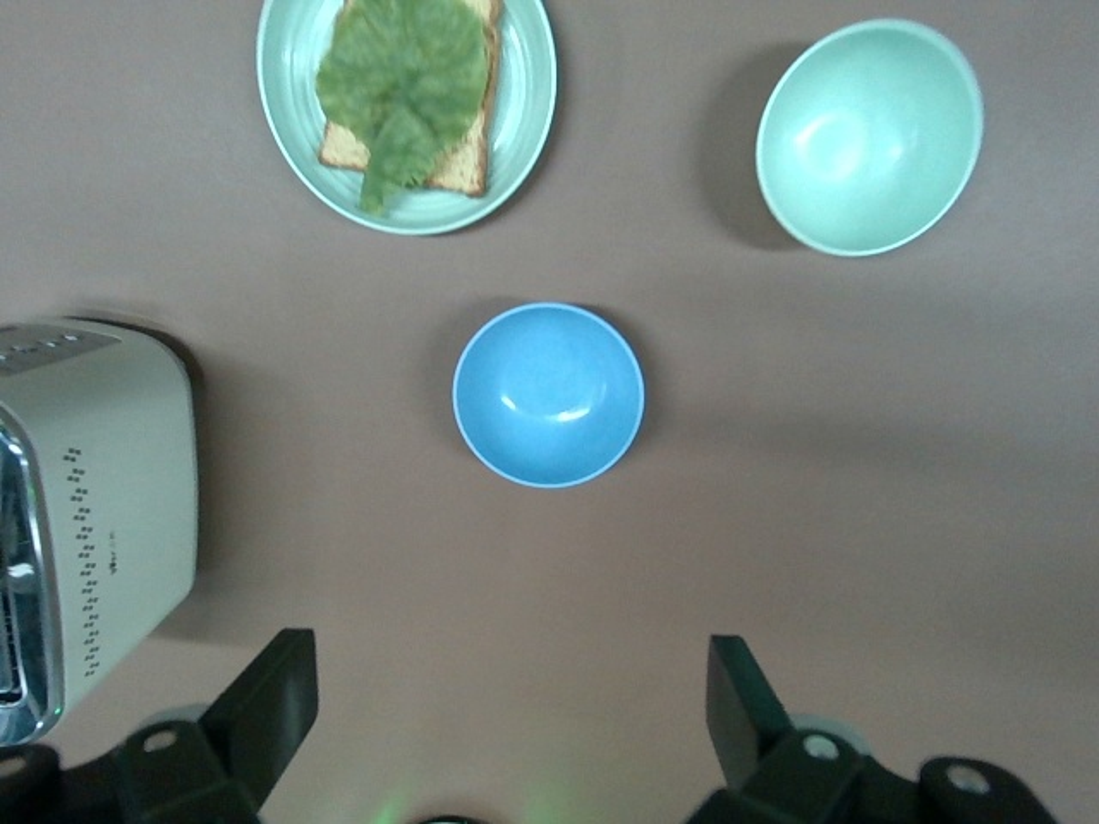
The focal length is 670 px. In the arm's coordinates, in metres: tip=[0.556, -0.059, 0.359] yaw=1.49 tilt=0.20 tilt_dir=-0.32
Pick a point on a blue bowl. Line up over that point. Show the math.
Blue bowl: pixel (546, 378)
Where the gripper would land: (562, 370)
Offset right in the picture ≈ -0.012 m
Offset up in the picture ≈ -0.006 m
Picture right, in the arm's axes = (cos(yaw), sin(yaw)) = (cos(1.49), sin(1.49)) = (0.081, 0.997)
Picture up, in the arm's axes = (-sin(yaw), cos(yaw)) = (-0.997, 0.081)
Move = offset right × picture right + offset up × picture up = -0.012 × (0.081, 0.997) + (-0.006) × (-0.997, 0.081) = (0.005, -0.012) m
Target = tip + move = (0.556, -0.059) + (0.005, -0.012) = (0.561, -0.071) m
Distance to move = √(0.005² + (-0.012)²) = 0.013 m
Lined up before moving (within 0.02 m)? 0.013 < 0.02, so yes
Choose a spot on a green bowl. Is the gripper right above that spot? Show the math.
Green bowl: pixel (871, 127)
Where the gripper would land: (562, 370)
Offset right in the picture ≈ 0.210 m
Offset up in the picture ≈ 0.167 m
Picture right, in the arm's axes = (cos(yaw), sin(yaw)) = (cos(1.49), sin(1.49)) = (0.081, 0.997)
Picture up, in the arm's axes = (-sin(yaw), cos(yaw)) = (-0.997, 0.081)
Move = offset right × picture right + offset up × picture up = 0.210 × (0.081, 0.997) + 0.167 × (-0.997, 0.081) = (-0.149, 0.223) m
Target = tip + move = (0.556, -0.059) + (-0.149, 0.223) = (0.407, 0.164) m
Distance to move = √((-0.149)² + 0.223²) = 0.268 m
Lined up (within 0.02 m)? 0.268 ≥ 0.02, so no
